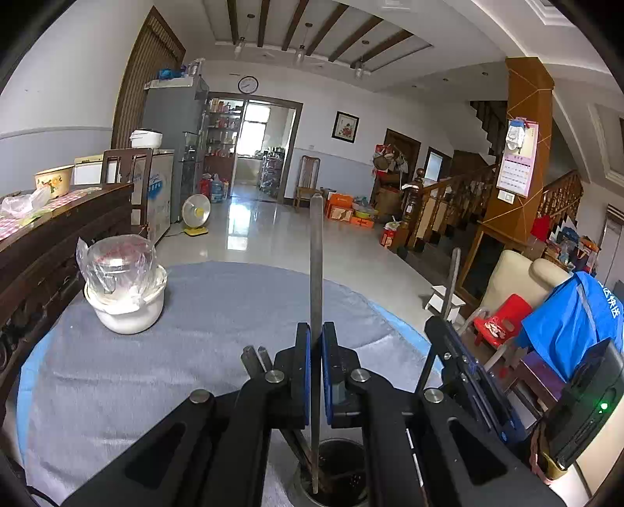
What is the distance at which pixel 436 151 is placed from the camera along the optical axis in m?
4.655

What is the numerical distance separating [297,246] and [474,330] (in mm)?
2001

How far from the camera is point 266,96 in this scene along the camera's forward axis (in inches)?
136.21

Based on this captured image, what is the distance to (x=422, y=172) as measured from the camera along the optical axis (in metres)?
2.828

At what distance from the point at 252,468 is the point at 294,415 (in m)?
0.025

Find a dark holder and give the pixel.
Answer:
(339,472)

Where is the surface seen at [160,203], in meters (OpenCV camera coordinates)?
(-1.404, -0.603, 1.867)

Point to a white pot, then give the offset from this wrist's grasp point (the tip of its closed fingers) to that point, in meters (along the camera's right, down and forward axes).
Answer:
[128, 308], offset (-0.297, 0.032, 0.175)

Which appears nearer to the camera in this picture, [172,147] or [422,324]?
[422,324]

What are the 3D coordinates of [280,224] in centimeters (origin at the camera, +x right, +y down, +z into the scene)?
(-42.7, -60.7, 329.9)

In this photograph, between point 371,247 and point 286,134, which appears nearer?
point 371,247

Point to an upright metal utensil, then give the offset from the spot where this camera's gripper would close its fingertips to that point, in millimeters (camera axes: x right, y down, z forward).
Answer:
(315, 281), offset (3, -29, -19)

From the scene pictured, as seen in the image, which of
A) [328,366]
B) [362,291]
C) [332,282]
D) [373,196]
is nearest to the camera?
[328,366]

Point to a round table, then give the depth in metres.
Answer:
[128,374], 0.274 metres

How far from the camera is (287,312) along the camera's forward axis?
53.6cm

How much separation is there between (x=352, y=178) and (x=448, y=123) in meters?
2.794

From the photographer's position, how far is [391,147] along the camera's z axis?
14.563ft

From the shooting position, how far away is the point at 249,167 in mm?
4251

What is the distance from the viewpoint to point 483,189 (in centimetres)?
295.0

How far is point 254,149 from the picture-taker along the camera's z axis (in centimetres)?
405.8

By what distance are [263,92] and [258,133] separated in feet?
2.696
